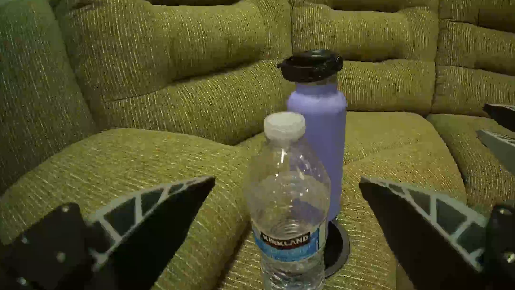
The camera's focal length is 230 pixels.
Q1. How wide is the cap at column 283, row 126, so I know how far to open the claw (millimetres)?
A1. 27 millimetres

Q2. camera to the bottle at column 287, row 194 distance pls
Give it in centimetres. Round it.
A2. It's roughly 15 centimetres from the lens.

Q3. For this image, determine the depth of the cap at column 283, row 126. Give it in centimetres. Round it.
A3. 15 centimetres, roughly.

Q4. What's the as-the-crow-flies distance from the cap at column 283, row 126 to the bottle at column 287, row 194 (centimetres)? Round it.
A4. They're about 4 centimetres apart.

